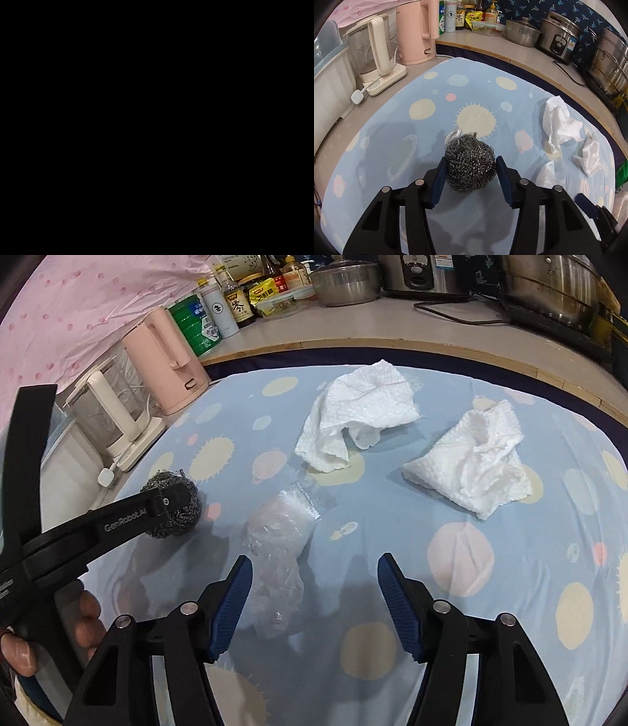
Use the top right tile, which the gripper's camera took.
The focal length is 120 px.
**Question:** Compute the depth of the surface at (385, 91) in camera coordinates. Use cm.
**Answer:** 25.6 centimetres or so.

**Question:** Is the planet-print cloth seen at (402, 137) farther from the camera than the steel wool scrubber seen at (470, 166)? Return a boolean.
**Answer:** true

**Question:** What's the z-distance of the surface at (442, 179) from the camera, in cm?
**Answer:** Maybe 9.2 centimetres.

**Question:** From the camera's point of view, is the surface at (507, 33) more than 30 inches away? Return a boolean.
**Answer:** false

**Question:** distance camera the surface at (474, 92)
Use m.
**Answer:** Somewhere near 0.228 metres.

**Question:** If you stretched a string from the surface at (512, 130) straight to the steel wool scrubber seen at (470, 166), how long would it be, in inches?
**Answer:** 4.4 inches

